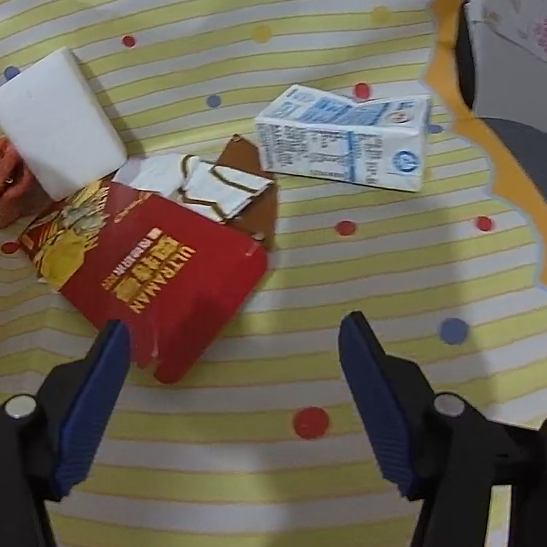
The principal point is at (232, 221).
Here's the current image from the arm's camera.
**Question:** With the camera at the origin and axes x right, y down, z forward, what are the coordinates of the white sponge in millimeters?
**Answer:** (-128, -69, 272)

**Question:** Along the camera axes (x right, y down, z forward), how far is the red packet from the camera in each direction? Give signed values in millimeters.
**Answer:** (-34, 28, 197)

